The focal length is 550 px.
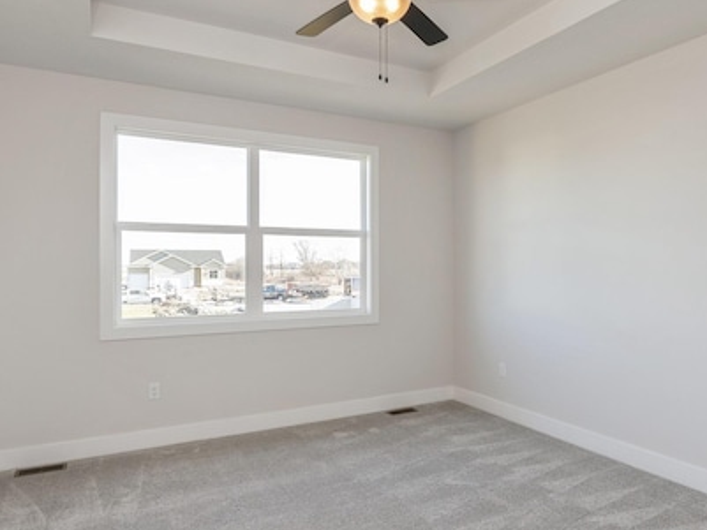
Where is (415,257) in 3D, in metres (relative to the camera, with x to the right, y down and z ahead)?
(0.60, -0.07, 5.19)

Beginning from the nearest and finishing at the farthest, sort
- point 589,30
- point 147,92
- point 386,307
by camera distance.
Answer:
point 589,30 < point 147,92 < point 386,307

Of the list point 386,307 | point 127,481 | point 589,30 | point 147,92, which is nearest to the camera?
point 589,30

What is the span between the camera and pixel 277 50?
3.80 metres

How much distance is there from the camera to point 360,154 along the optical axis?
4966 mm

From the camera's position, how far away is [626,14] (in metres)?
2.79

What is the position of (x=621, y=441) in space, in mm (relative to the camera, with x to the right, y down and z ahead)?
(1824, 1197, 3548)

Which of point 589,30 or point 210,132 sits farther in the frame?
point 210,132

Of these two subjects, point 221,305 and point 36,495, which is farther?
point 221,305

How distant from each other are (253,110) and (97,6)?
1.37m

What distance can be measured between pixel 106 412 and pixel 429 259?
2.95 meters

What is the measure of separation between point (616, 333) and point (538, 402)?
38.2 inches

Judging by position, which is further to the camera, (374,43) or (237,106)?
(237,106)

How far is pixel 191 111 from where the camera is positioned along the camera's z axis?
4.34m

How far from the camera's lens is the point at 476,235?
16.5 feet

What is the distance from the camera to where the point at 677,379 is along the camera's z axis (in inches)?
126

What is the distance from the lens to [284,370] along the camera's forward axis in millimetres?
4641

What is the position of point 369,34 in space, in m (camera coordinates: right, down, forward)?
(0.12, -1.52, 3.65)

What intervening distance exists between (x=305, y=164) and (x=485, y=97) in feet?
5.35

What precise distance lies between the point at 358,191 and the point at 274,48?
1.61 m

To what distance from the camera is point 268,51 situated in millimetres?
3777

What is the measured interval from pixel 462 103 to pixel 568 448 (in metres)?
2.78

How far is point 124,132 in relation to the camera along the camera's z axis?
13.9 ft
